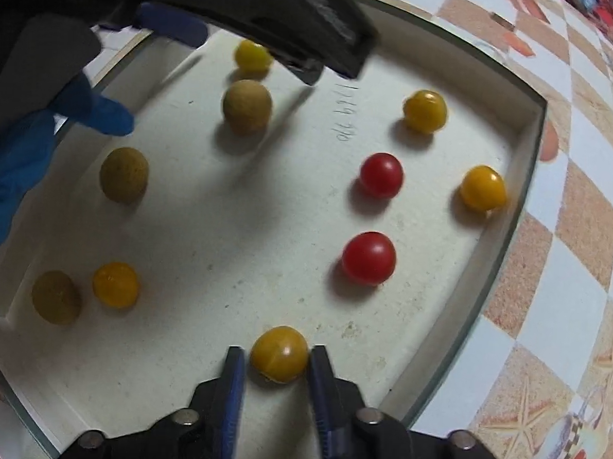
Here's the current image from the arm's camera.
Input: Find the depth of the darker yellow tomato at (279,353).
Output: 11.4 centimeters
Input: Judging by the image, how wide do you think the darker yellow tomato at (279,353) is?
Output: 2.2 centimeters
